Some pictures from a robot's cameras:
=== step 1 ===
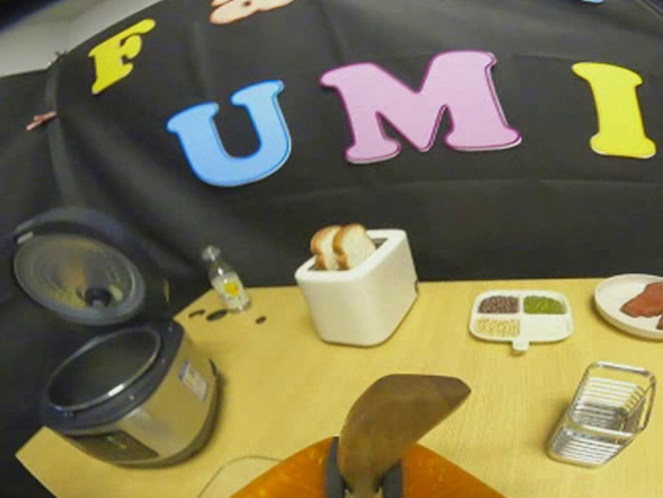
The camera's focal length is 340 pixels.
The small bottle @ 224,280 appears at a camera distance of 29.0 in.
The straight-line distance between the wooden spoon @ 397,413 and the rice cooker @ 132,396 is 12.9 in.
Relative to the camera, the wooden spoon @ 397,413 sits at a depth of 4.0 in.
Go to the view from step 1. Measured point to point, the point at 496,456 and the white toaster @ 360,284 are 12.2 in apart.
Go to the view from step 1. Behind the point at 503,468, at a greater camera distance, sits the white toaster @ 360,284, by 9.2 in.
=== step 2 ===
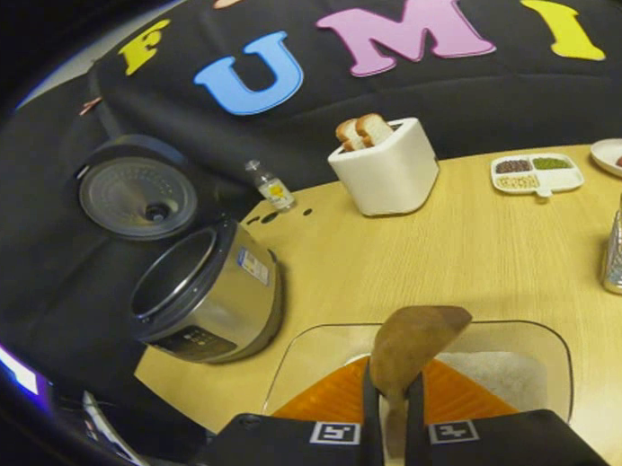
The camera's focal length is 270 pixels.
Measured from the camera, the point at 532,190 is 12.8 in away.
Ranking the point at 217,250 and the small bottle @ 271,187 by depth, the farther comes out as the small bottle @ 271,187.
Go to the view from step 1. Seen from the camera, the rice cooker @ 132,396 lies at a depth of 11.5 in.
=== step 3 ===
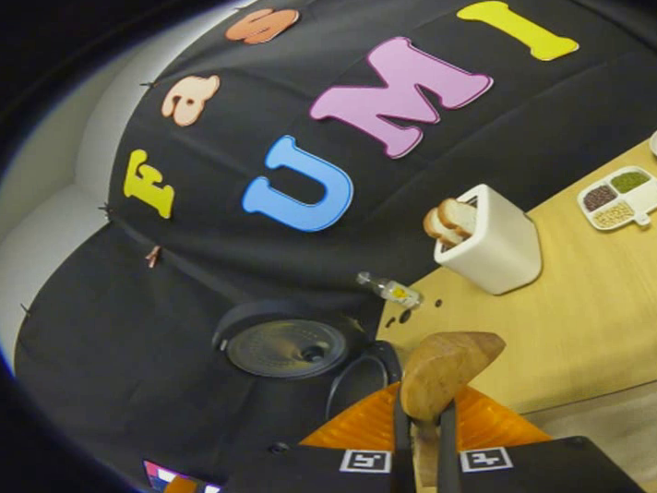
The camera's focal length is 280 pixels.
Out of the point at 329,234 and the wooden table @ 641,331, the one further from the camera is the point at 329,234.
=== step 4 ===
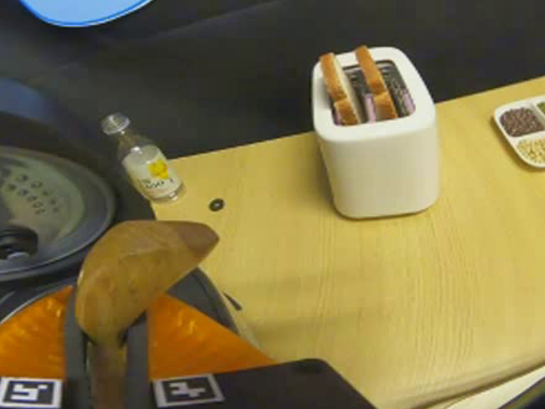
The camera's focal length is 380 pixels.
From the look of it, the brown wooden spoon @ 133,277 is 4.3 in from the camera.
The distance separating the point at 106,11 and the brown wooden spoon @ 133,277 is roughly 23.2 in.
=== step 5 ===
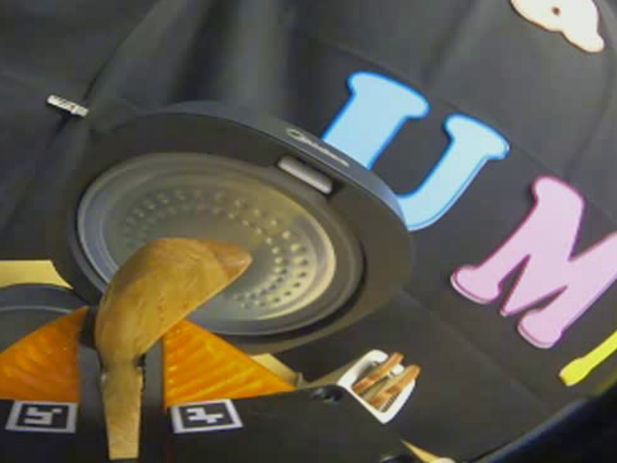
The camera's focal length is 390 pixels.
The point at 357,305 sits 9.4 in from the camera.
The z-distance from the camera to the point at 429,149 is 26.7 in.
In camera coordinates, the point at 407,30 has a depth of 26.6 in.
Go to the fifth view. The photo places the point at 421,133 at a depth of 26.9 in.
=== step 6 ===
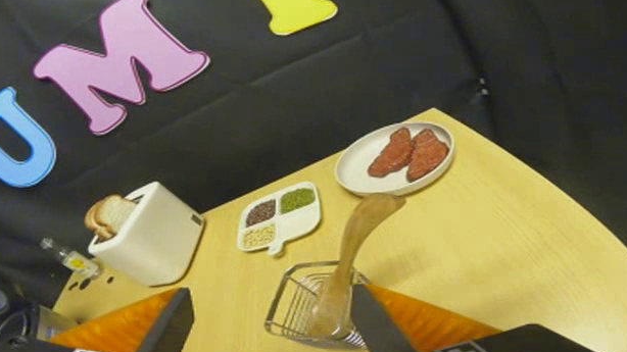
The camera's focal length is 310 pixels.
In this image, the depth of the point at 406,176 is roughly 17.6 in.
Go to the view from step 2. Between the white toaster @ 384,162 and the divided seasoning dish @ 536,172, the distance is 11.1 in.
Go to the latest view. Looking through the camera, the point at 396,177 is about 18.3 in away.
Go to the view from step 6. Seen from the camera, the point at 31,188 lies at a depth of 24.2 in.
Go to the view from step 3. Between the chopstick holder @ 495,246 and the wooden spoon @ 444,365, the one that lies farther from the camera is the chopstick holder.
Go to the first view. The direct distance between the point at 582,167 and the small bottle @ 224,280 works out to 32.3 in.
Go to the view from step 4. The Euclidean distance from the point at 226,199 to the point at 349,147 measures 10.6 in.
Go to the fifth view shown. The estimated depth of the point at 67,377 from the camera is 3.3 in.
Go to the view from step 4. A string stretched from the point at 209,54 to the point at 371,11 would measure 12.3 in.
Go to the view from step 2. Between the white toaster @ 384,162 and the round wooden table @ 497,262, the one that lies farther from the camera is the white toaster.
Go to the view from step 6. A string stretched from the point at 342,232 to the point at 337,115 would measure 14.5 in.
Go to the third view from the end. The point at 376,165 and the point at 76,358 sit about 13.7 in from each other.
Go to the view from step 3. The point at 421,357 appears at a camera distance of 4.1 in.
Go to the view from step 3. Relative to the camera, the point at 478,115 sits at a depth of 19.5 in.
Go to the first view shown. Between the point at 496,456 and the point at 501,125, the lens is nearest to the point at 496,456.
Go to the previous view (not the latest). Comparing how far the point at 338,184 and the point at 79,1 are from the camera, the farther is the point at 79,1.
